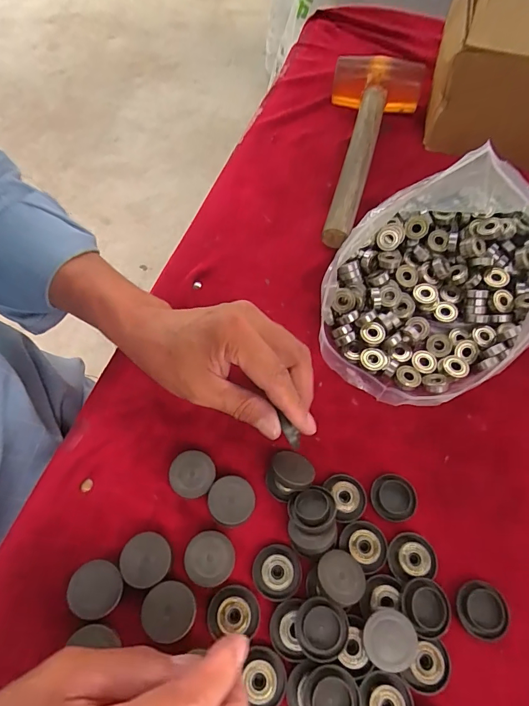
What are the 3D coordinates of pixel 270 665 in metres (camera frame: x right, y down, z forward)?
(0.004, 0.191, 0.253)

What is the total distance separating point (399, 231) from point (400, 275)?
0.045 meters

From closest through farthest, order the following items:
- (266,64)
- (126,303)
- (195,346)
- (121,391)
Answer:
(195,346), (126,303), (121,391), (266,64)

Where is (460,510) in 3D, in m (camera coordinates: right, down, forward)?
(0.146, 0.117, 0.307)

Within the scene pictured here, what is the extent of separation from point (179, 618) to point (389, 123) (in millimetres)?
569

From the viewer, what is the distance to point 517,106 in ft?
1.455

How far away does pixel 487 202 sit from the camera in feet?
1.198

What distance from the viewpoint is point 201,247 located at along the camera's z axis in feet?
1.401

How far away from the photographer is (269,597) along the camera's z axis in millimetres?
273

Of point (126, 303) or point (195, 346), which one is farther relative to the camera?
point (126, 303)

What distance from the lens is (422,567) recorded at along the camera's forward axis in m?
0.278

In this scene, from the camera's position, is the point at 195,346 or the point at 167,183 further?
the point at 167,183

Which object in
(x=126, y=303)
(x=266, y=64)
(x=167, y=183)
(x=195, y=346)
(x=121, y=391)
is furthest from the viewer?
(x=266, y=64)

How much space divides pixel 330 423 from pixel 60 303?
0.790 feet

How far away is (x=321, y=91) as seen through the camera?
0.561 metres

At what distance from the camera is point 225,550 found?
0.903 ft

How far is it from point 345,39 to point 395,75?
19.5 cm

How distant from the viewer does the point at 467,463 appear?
1.059 ft

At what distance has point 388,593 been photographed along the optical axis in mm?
271

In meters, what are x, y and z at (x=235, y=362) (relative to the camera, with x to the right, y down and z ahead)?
(-0.018, 0.006, 0.267)

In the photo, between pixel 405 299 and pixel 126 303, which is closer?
pixel 126 303

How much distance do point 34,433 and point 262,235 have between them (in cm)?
29.3

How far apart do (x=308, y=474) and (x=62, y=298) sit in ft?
0.763
